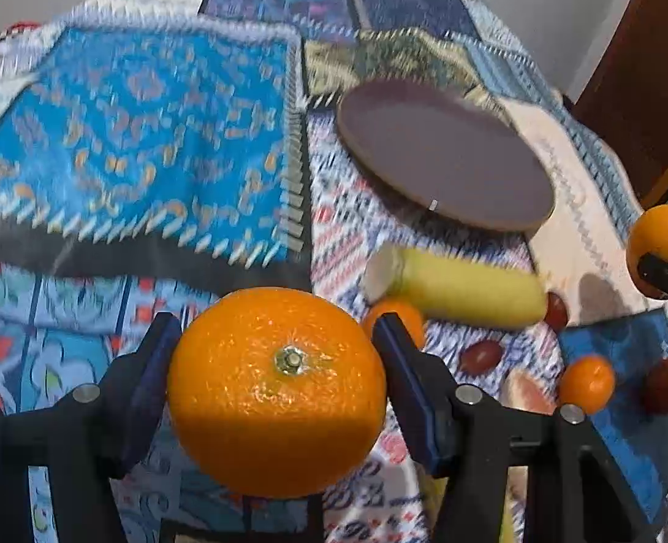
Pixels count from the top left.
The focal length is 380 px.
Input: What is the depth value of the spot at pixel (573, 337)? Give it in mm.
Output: Around 230 mm.
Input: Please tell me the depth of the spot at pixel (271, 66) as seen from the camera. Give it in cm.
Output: 30.8 cm from the camera.
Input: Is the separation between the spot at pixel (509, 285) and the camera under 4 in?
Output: No.
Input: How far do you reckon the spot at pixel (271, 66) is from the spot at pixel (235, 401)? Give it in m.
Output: 0.316 m
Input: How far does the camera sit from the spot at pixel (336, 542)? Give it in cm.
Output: Somewhere near 13.7 cm.
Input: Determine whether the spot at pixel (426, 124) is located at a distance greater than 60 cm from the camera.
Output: No.
